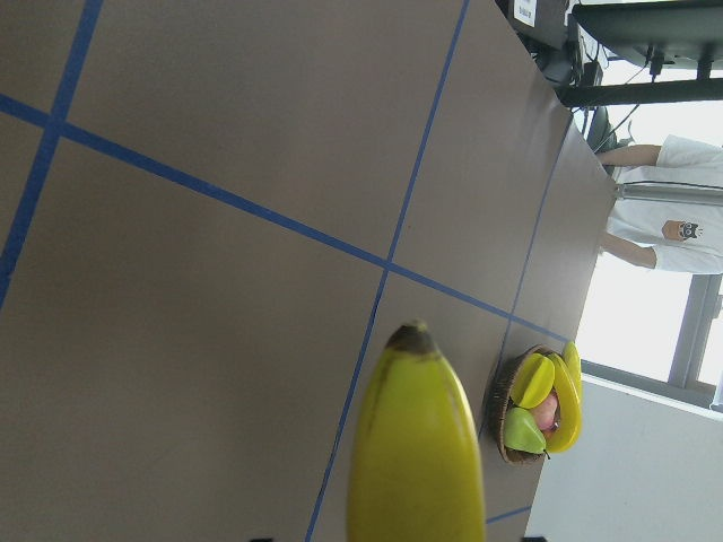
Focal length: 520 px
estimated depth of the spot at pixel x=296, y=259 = 531 millimeters
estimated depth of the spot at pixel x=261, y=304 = 507 millimeters
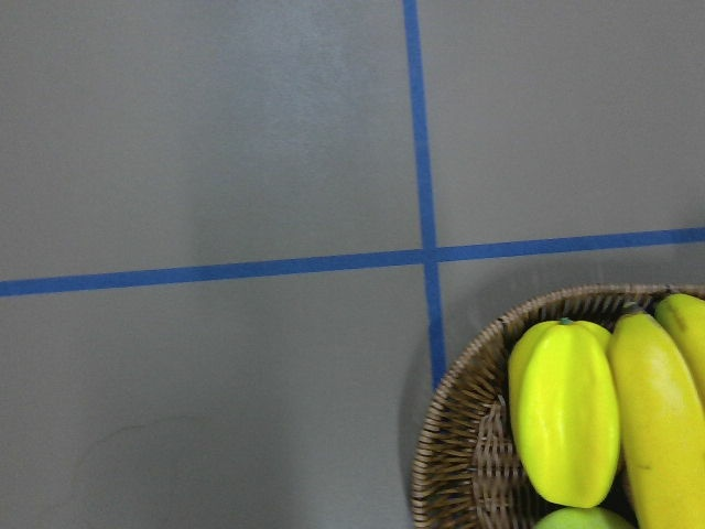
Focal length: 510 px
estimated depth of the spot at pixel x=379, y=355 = 333 millimeters
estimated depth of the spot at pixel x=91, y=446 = 316 millimeters
